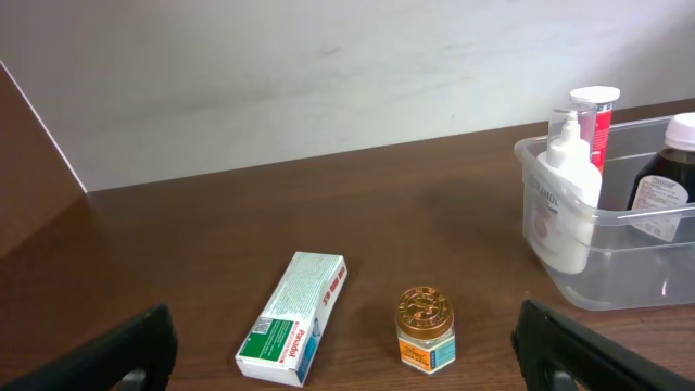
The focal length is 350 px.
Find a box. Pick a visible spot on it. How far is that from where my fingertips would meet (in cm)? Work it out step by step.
Where the fingertips would meet: at (345, 320), depth ≈ 9.5 cm
Box: at (295, 318), depth ≈ 28.0 cm
Forward = object depth - fingertip depth = 28.0 - 9.5 = 18.5 cm
Right of the fingertips ≈ -4.1 cm
Down from the fingertips ≈ 6.4 cm
Straight-line distance = √(forward² + right² + down²) = √(18.5² + (-4.1)² + 6.4²) = 20.0 cm
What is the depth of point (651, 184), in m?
0.247
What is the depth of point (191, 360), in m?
0.299
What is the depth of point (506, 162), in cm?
49.7
